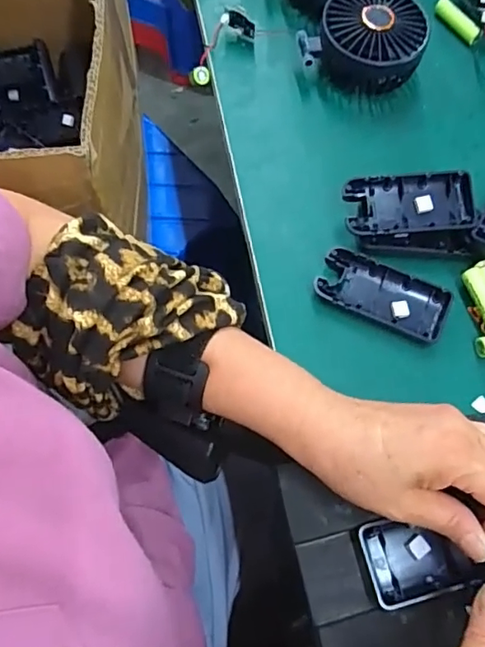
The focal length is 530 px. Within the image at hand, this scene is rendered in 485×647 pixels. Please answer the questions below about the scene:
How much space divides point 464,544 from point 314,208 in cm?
25.7

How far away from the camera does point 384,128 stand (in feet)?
1.470

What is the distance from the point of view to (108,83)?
15.57 inches

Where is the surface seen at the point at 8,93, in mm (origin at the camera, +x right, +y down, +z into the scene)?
(-269, -266, 636)

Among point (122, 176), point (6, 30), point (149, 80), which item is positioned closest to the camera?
point (122, 176)

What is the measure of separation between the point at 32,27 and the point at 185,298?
0.503 m

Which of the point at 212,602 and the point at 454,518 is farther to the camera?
the point at 212,602

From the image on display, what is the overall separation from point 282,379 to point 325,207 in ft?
0.596

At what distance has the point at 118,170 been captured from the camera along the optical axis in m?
0.420

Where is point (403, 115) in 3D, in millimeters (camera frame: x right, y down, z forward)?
(140, -178, 454)

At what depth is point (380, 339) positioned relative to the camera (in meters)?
0.380

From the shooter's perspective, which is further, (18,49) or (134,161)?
(18,49)

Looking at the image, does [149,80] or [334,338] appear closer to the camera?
[334,338]

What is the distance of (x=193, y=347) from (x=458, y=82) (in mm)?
359

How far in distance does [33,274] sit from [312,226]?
206 millimetres

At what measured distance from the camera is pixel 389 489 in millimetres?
260

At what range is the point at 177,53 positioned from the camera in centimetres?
130.0

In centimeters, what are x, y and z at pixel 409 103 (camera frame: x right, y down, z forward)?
(14.7, -19.1, 46.1)

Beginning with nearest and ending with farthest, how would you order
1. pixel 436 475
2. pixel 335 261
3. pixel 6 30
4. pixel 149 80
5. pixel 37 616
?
pixel 37 616 → pixel 436 475 → pixel 335 261 → pixel 6 30 → pixel 149 80

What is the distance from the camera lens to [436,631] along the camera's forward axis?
0.928 ft

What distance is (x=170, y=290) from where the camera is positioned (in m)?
0.292

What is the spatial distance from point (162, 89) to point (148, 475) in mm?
1150

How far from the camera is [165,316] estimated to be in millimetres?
286
